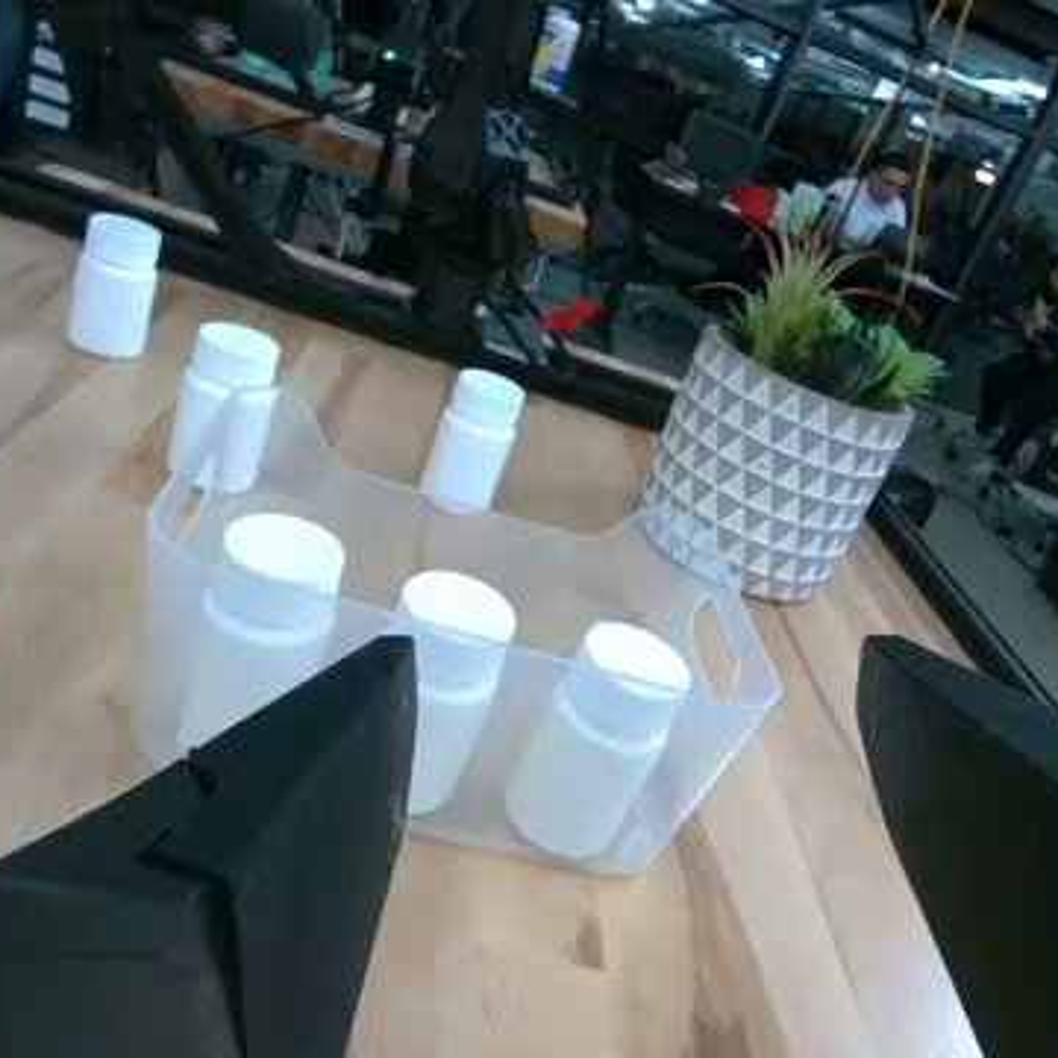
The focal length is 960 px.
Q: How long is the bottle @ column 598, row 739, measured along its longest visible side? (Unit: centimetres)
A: ~7.8 centimetres
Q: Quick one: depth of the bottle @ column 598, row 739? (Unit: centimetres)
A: ~28.9 centimetres
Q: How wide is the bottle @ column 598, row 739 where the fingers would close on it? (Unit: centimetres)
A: ~3.8 centimetres
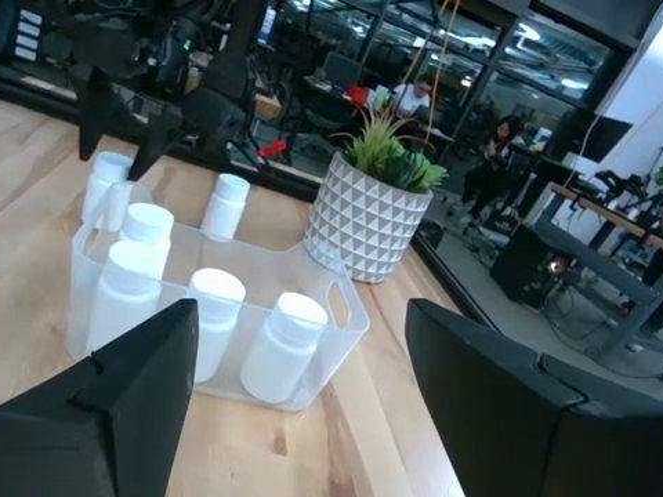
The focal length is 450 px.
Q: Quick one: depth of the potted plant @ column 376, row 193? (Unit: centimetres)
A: ~50.8 centimetres
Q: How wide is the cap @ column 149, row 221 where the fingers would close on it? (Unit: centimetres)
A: ~2.9 centimetres
